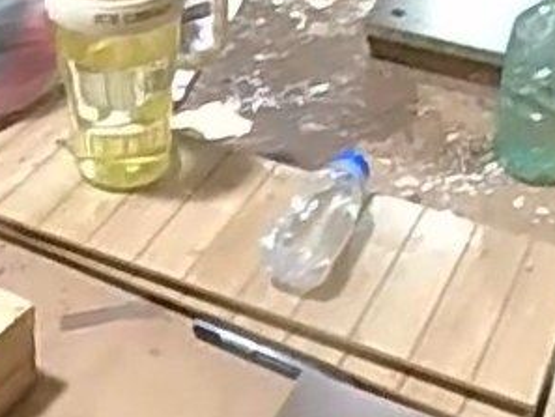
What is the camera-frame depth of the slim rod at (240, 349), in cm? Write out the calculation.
Opposite edges: (191, 323), (301, 372)
Actual size across the view ≈ 8.9 cm
Size in the image = √((301 − 191)² + (372 − 323)²) = 120 px
Focal length ≈ 1110 px
Depth = focal length × actual size / size in the image = 1110 × 8.9 / 120 = 82.3 cm
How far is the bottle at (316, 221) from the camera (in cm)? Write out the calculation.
Opposite edges: (367, 158), (275, 286)
Actual size across the view ≈ 12.4 cm
Size in the image = √((367 − 275)² + (286 − 158)²) = 158 px
Depth = focal length × actual size / size in the image = 1110 × 12.4 / 158 = 87.1 cm
